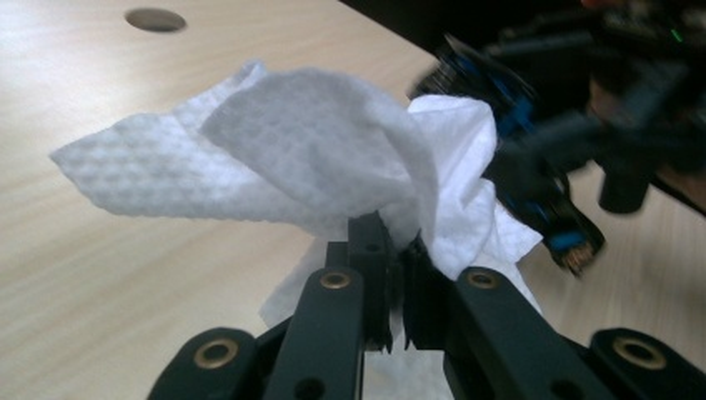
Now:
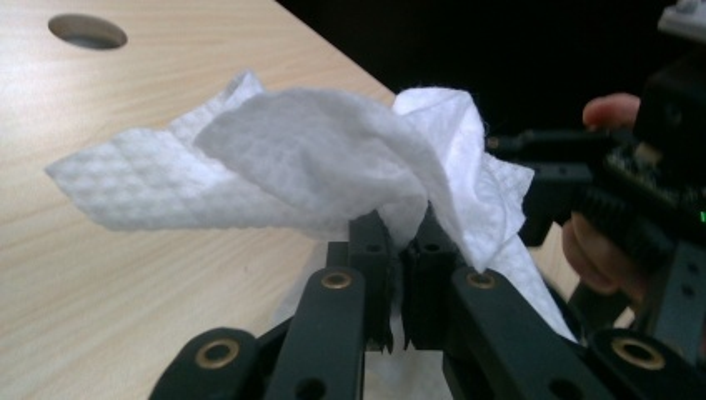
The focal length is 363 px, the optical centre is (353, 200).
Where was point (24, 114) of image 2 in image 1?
[114, 82]
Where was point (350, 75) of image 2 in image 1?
[387, 41]
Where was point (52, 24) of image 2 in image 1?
[128, 16]
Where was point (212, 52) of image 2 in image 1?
[258, 29]
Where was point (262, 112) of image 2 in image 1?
moved
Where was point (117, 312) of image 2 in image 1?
[196, 222]
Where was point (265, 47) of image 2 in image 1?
[305, 22]
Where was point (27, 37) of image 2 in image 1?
[111, 27]
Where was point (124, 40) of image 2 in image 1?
[183, 25]
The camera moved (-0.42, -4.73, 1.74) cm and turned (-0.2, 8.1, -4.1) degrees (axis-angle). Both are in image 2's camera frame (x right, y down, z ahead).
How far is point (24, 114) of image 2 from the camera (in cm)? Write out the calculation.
Match in image 1: (114, 82)
Lens distortion: small
Without the rotation = (114, 82) rotated by (0.2, -8.1, 4.1) degrees = (43, 47)
Disparity in y = 47 - 114 = -67 px
Pixels from centre = 47 - 200 = -153 px
Depth = (focal length · move down - pixels from centre · move ahead) / disparity = (363 · (-4.73) - (-153) · 1.74) / (-67) = (-1716.99 - (-266.22)) / (-67) = -1450.77 / (-67) = 21.7 cm
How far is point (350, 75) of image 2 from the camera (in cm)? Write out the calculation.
Match in image 1: (387, 41)
Lens distortion: small
Without the rotation = (387, 41) rotated by (0.2, -8.1, 4.1) degrees = (347, 41)
Disparity in y = 41 - 75 = -34 px
Pixels from centre = 41 - 200 = -159 px
Depth = (focal length · move down - pixels from centre · move ahead) / disparity = (363 · (-4.73) - (-159) · 1.74) / (-34) = (-1716.99 - (-276.66)) / (-34) = -1440.33 / (-34) = 42.4 cm
